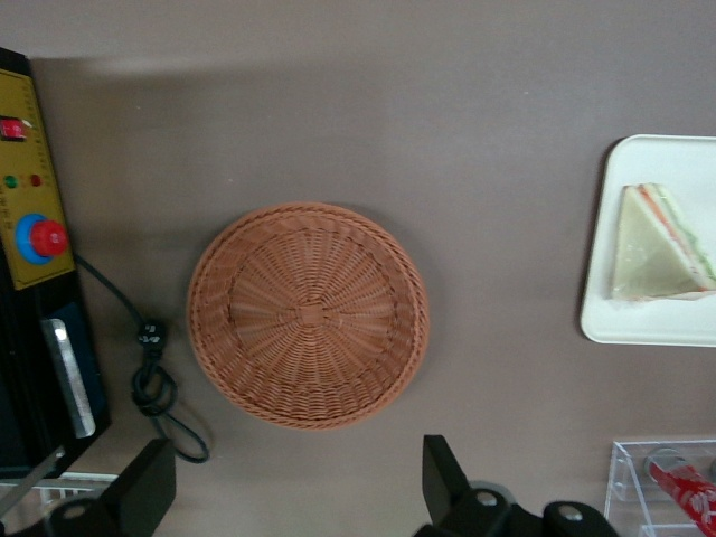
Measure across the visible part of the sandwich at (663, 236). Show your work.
True span ≈ 13.7 cm
Edge pixels: (663, 187), (663, 298)
Span in the image = 298 − 187 = 111 px
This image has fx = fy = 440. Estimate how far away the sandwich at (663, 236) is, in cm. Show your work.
Distance = focal length × true span / span in the image = 440 × 13.7 / 111 = 54.3 cm
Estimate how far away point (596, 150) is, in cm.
52.3
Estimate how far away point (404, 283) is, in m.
0.52
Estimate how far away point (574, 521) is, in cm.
9.4
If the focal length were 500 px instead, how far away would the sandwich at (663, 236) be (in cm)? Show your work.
Distance = focal length × true span / span in the image = 500 × 13.7 / 111 = 61.7 cm
